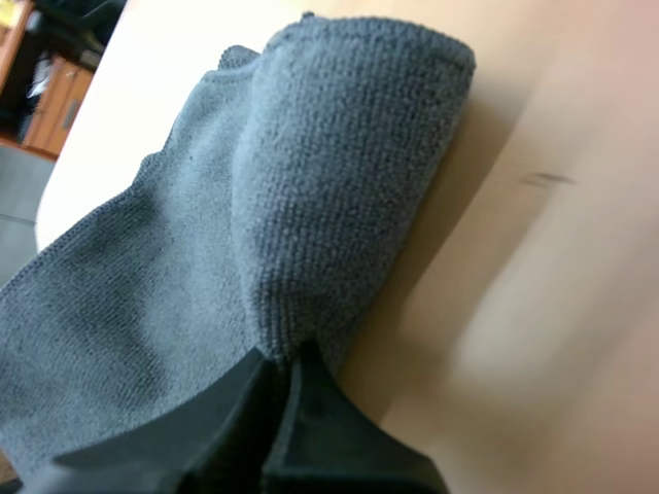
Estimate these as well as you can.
### Which one is more in the foreground, pixel (296, 251) or pixel (557, 460)?
pixel (557, 460)

### In this picture, how far from the camera is pixel (25, 188), in centimetres? A rough figure will do. Number only.
196

### If I drew a straight line from pixel (25, 188) to pixel (481, 90), how long would it be, in centimetres? A rough figure will do. Number only.
244

### Where along the depth axis is pixel (481, 90), counting from the camera, in centimetres? A rough figure will do. Number only.
12

### How far from pixel (207, 439) is pixel (296, 251), in centimetres? A rough figure will do. Number only.
6

### Could you figure out which of pixel (454, 140) and pixel (207, 439) is farther away?
pixel (454, 140)

